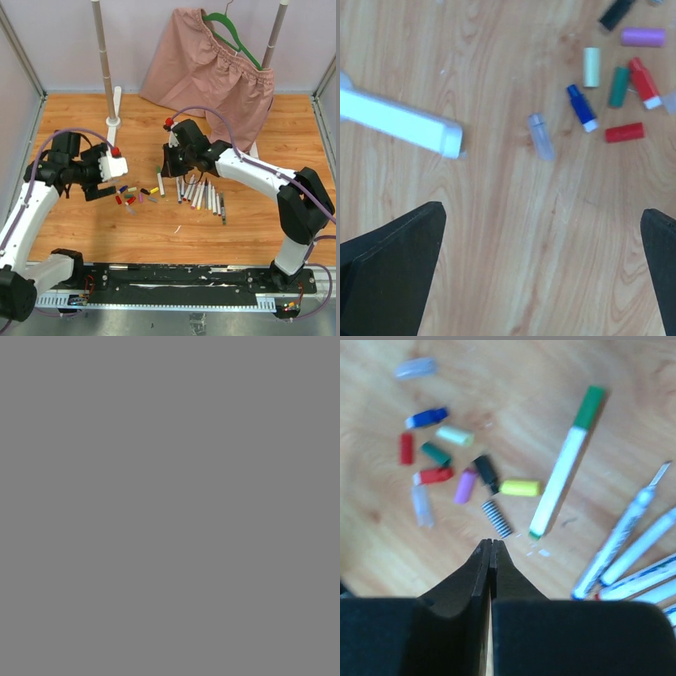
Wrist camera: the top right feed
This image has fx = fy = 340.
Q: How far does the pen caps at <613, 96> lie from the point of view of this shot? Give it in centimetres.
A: 26.4cm
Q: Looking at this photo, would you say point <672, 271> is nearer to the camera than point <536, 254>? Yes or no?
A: yes
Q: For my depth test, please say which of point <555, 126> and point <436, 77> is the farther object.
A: point <436, 77>
